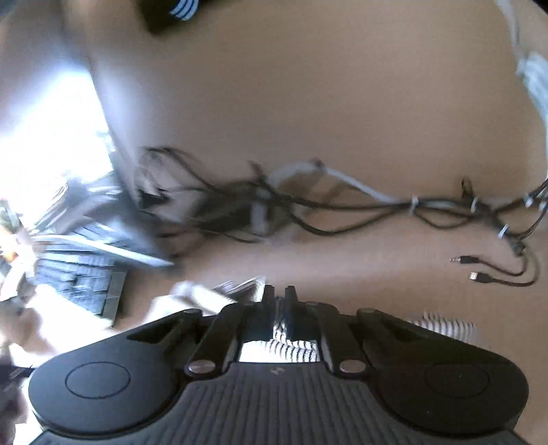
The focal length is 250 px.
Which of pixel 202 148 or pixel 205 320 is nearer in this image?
pixel 205 320

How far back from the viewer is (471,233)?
0.212 meters

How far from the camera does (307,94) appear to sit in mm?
220

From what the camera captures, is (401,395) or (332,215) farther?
(332,215)

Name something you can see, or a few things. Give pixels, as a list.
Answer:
- tangled cables [343, 205]

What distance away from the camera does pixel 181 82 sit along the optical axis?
0.242m

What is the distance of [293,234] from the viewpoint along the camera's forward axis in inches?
11.50

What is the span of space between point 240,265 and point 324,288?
0.330 feet

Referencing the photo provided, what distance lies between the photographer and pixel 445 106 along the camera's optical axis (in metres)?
0.181

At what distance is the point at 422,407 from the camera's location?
0.040 metres

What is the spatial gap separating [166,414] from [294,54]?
259mm

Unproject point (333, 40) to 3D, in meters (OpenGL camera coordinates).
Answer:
(0.048, 0.173, -0.172)

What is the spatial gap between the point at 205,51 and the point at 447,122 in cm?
25.5

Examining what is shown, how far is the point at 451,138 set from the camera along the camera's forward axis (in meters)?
0.200

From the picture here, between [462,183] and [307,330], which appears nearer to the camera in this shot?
[307,330]

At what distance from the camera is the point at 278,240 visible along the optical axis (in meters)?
0.292

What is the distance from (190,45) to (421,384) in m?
0.317

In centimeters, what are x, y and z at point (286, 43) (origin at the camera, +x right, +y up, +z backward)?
(0.6, 17.8, -18.6)
